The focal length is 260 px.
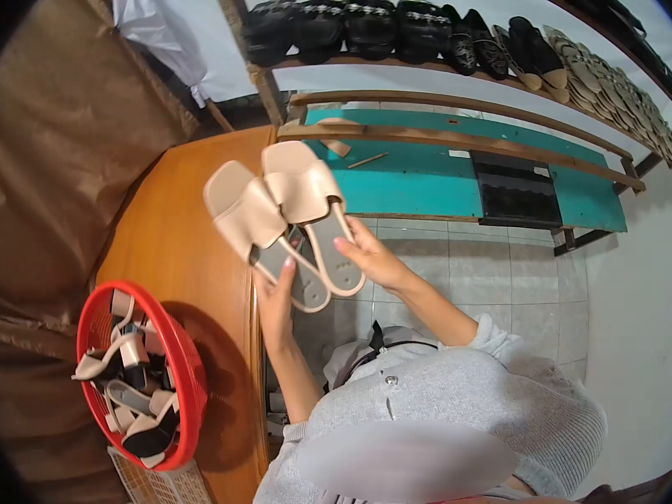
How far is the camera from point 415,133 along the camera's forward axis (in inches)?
22.94

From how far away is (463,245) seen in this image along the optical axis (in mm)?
1268

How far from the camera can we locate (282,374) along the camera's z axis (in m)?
0.332

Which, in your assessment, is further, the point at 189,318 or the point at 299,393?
the point at 189,318

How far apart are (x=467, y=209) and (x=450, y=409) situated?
2.274 ft

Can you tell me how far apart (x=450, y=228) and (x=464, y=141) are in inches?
32.10

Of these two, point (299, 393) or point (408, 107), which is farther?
point (408, 107)

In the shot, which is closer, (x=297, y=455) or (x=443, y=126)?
(x=297, y=455)

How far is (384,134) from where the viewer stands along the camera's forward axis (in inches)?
23.15

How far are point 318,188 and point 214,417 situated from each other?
0.629 metres

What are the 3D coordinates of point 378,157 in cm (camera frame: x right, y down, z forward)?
(13.8, -31.5, 81.5)

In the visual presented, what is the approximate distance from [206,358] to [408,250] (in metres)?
1.076

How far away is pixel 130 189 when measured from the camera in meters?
0.730

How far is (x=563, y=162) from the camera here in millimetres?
503

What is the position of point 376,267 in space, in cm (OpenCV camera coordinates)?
(4.8, 1.9, 30.5)

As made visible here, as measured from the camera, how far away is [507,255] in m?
1.227

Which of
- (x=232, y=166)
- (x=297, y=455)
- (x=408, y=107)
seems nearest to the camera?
(x=297, y=455)

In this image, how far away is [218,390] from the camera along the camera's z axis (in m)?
0.545

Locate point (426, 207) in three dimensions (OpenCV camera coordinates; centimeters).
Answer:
(27.6, -13.7, 75.6)

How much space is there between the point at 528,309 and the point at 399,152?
3.756ft

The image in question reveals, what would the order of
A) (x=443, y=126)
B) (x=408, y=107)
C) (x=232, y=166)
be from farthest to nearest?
1. (x=408, y=107)
2. (x=443, y=126)
3. (x=232, y=166)

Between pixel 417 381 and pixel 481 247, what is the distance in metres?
1.260

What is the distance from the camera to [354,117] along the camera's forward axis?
843 millimetres
